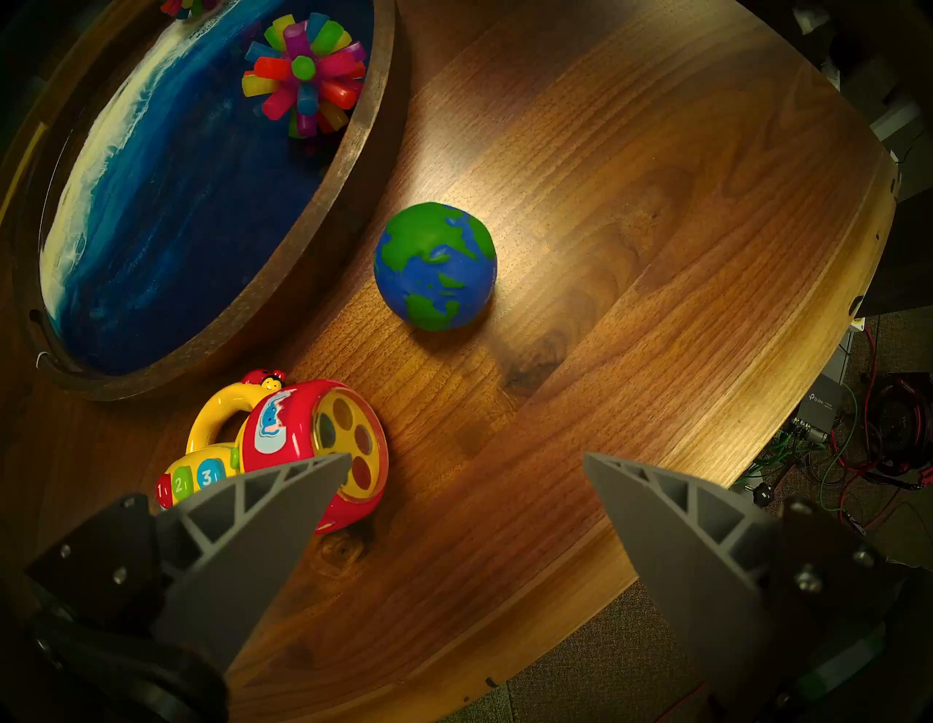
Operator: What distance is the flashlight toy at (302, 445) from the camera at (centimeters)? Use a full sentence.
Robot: The flashlight toy at (302, 445) is at a depth of 14.7 cm.
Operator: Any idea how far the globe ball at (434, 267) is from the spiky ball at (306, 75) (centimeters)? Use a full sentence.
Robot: From the globe ball at (434, 267) to the spiky ball at (306, 75) it is 13.5 cm.
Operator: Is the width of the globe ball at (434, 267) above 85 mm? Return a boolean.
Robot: False
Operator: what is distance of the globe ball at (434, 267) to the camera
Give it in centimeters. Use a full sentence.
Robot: The distance between the lens and the globe ball at (434, 267) is 15.6 cm.
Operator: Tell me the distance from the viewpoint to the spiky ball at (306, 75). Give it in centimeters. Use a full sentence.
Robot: The spiky ball at (306, 75) sits 16.4 cm from the camera.
